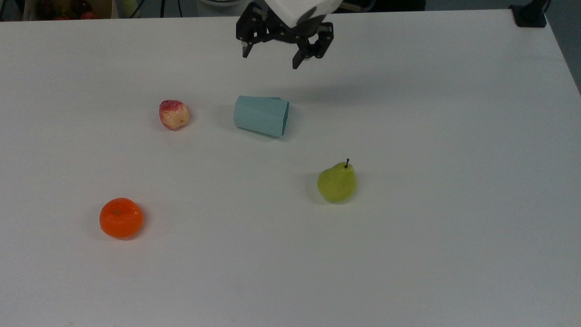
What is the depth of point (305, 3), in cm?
57.7
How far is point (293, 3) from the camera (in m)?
0.574
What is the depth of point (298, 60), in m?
0.771
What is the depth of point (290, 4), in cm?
57.4
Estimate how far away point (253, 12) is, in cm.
67.3
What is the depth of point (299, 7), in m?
0.575
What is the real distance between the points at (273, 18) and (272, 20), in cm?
0.4
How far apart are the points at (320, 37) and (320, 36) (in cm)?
0.2
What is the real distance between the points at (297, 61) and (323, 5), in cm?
18.9
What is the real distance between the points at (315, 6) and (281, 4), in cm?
4.6
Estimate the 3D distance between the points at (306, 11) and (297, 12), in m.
0.012
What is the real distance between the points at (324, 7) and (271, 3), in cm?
7.4
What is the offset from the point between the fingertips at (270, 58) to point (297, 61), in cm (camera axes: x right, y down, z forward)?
4.8, 0.7, -0.6
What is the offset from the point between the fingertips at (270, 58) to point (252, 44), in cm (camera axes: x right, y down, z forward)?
-3.1, -0.9, -4.9
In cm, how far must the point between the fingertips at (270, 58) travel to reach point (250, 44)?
6.0
